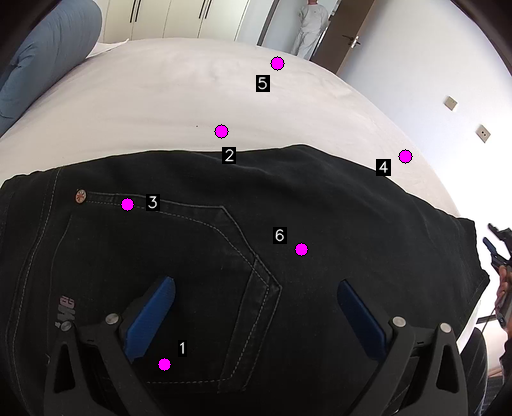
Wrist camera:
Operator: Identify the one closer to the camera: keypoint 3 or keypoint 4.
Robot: keypoint 3
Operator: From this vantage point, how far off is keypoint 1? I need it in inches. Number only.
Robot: 2.6
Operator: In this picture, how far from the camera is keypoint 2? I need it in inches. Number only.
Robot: 7.5
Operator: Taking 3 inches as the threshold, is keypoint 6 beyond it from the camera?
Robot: Yes
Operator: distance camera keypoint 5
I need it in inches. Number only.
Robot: 20.8
